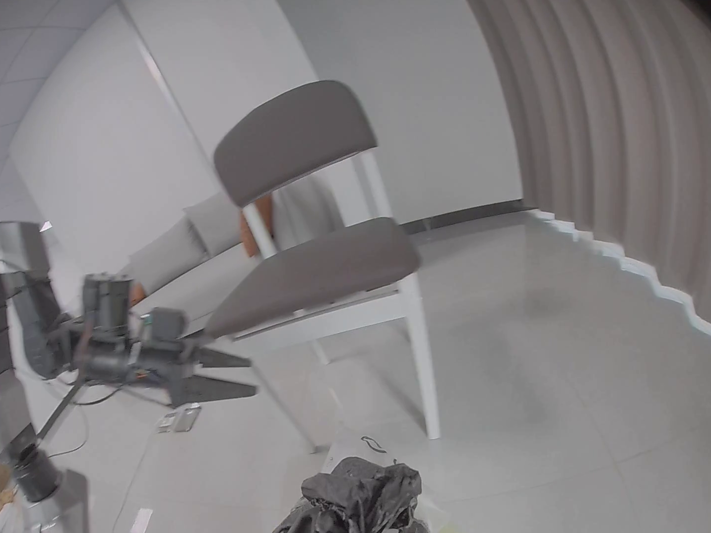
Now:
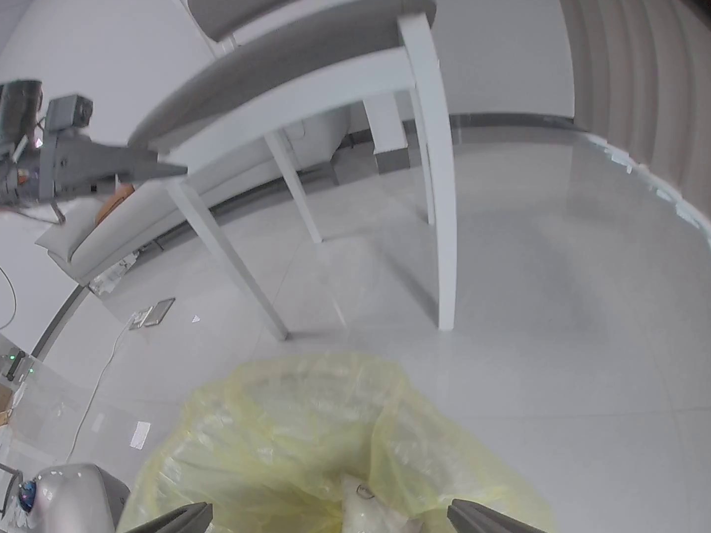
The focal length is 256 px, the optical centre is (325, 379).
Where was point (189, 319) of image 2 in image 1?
[220, 429]
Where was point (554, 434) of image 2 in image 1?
[517, 500]
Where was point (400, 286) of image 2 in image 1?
[396, 403]
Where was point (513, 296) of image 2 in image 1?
[480, 402]
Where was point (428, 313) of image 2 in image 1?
[419, 424]
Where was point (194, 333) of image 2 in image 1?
[228, 443]
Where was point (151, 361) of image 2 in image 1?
[188, 465]
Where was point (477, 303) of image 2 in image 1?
[453, 411]
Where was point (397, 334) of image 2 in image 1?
[399, 444]
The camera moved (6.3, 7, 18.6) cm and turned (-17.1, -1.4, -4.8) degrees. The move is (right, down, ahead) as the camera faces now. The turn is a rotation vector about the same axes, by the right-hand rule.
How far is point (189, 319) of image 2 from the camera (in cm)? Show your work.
Match in image 1: (220, 429)
Lens distortion: too large to triangulate
Estimated depth ≈ 76.4 cm
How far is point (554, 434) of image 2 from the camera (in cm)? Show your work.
Match in image 1: (517, 500)
Lens distortion: too large to triangulate
Estimated depth ≈ 27.8 cm
